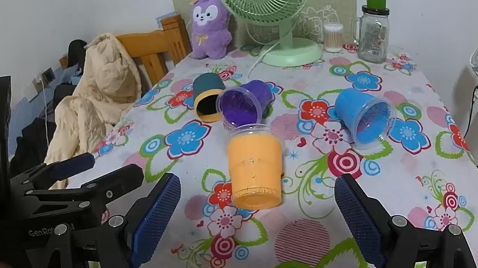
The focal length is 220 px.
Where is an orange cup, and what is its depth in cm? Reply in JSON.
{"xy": [254, 150], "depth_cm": 23.2}
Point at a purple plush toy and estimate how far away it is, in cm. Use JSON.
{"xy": [210, 17], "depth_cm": 57.6}
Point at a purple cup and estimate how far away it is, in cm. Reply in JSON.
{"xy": [242, 106], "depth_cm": 39.2}
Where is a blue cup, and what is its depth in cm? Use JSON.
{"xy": [359, 109], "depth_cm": 26.0}
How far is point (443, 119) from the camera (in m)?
0.295
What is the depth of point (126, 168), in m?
0.136
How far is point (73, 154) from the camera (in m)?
0.443
